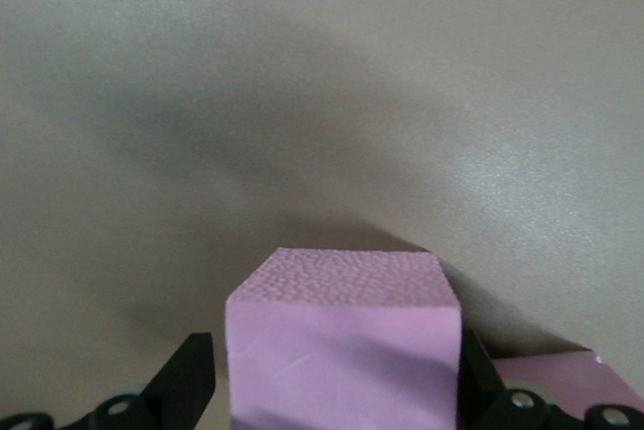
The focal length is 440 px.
What's the sideways correction so the jaws line up with the purple block located at (345, 337)? (Unit: centimeters)
Answer: right: 0.6 centimeters
